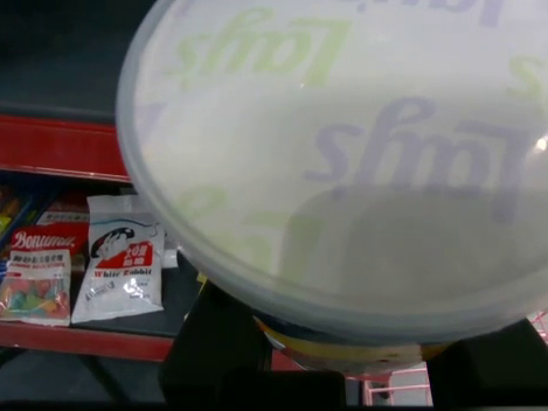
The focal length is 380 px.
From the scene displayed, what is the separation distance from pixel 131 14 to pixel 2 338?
1.787ft

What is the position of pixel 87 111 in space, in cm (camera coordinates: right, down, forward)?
(-12.9, -6.5, 27.7)

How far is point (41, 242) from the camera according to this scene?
668mm

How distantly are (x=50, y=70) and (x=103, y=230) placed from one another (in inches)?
15.73

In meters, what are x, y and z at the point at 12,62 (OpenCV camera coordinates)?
(-0.207, -0.114, 0.324)

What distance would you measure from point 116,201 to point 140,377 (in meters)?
0.496

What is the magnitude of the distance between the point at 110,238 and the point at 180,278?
0.133 m

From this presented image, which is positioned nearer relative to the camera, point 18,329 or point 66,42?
point 66,42

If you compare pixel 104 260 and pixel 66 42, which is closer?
pixel 66 42

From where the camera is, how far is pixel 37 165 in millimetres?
277

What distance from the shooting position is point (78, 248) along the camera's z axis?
66.3 cm

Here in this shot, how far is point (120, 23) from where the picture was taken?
380mm

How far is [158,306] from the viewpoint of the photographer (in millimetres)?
622

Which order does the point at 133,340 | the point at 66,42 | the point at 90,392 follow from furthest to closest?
the point at 90,392 → the point at 133,340 → the point at 66,42

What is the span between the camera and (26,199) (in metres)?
0.741

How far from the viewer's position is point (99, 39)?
35.6 cm

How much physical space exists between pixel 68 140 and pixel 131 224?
0.425 metres

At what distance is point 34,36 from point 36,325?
0.453 metres

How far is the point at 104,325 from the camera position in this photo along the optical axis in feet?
2.014

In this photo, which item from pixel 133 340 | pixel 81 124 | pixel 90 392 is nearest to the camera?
pixel 81 124

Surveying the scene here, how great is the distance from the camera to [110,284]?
2.065ft

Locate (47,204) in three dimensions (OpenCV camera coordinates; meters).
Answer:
(-0.419, -0.001, 0.749)
